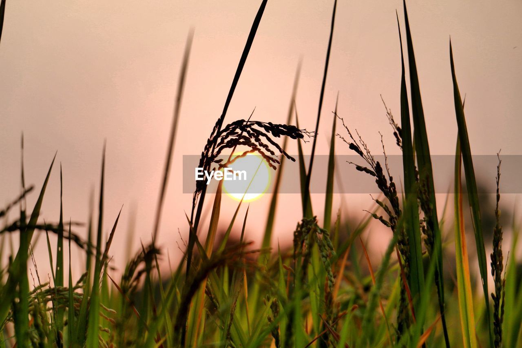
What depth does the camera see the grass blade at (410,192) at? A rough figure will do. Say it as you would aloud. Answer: forty-seven centimetres
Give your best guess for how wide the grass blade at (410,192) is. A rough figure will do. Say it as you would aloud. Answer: one centimetre
